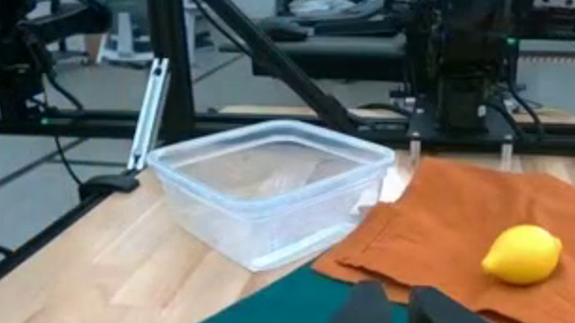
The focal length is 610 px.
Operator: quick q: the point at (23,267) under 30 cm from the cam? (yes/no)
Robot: No.
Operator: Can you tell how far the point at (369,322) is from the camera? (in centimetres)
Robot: 8.6 cm.
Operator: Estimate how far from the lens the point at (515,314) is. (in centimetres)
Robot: 39.2 cm.
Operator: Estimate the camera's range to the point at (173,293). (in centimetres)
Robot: 45.6 cm.
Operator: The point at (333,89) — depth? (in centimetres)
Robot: 111.3 cm.
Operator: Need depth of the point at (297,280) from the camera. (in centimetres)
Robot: 45.5 cm.
